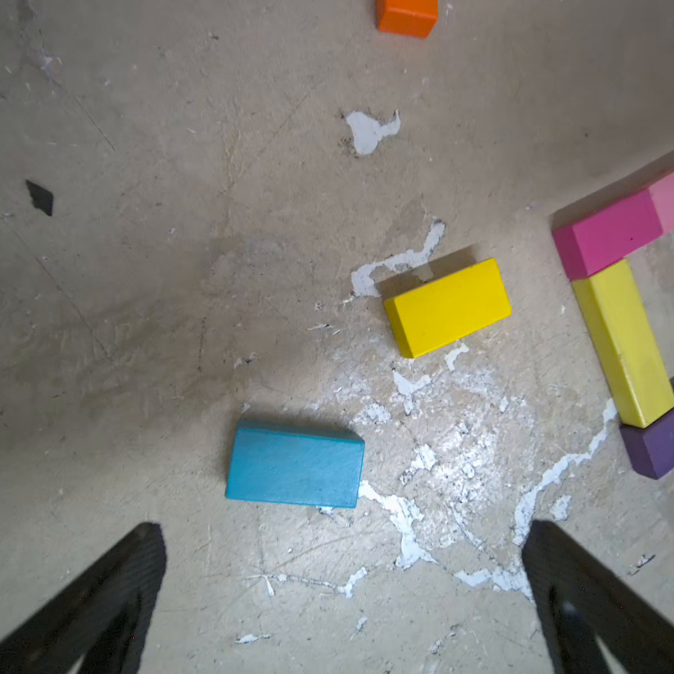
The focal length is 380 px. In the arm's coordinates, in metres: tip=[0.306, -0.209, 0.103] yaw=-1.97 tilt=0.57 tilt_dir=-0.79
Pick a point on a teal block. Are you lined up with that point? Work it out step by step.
Teal block: pixel (293, 464)
Where the gripper would land: (309, 461)
Gap right in the picture ≈ -0.007 m
Gap up in the picture ≈ -0.001 m
Picture right, in the arm's axes = (cos(yaw), sin(yaw)) = (cos(-1.97), sin(-1.97)) = (-0.389, -0.921)
Picture up, in the arm's axes = (-sin(yaw), cos(yaw)) = (0.921, -0.389)
Move = gap right × picture right + gap up × picture up = -0.007 × (-0.389, -0.921) + (-0.001) × (0.921, -0.389) = (0.002, 0.007) m
Target = tip + move = (0.306, -0.209) + (0.002, 0.007) = (0.308, -0.202) m
Length of the move = √(0.002² + 0.007²) = 0.007 m
Lined up (within 0.02 m)? 0.007 < 0.02, so yes
